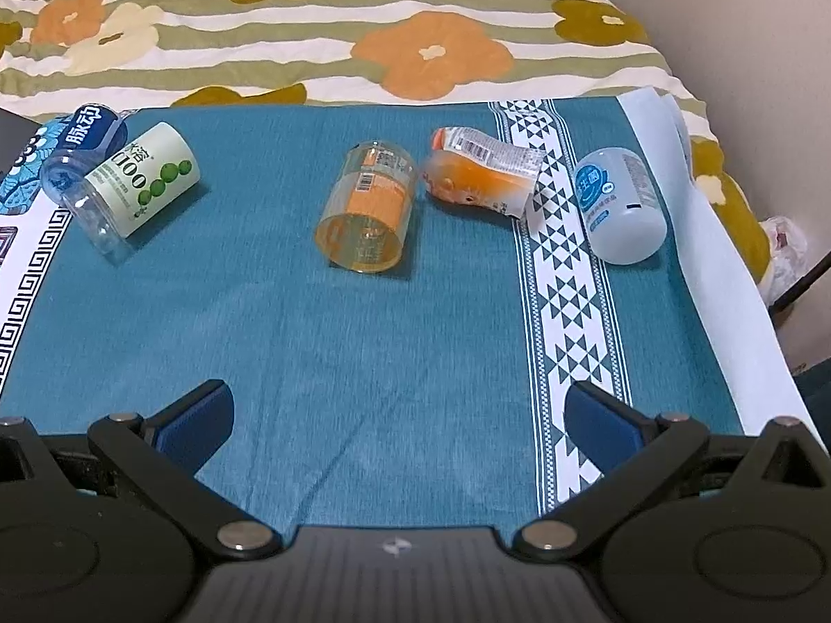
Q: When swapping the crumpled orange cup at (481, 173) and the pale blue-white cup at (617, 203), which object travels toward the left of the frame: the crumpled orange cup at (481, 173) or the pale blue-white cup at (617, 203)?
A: the pale blue-white cup
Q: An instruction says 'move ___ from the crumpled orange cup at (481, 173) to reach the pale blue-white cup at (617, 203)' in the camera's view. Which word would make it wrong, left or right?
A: left
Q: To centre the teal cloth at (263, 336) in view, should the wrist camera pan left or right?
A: left
